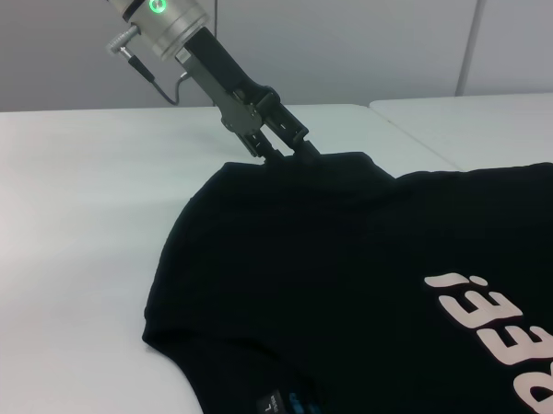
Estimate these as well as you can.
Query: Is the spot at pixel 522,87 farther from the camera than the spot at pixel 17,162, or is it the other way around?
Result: The spot at pixel 522,87.
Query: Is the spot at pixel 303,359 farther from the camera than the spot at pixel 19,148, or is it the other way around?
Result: The spot at pixel 19,148.
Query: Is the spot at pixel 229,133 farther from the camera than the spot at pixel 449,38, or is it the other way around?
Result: The spot at pixel 449,38.
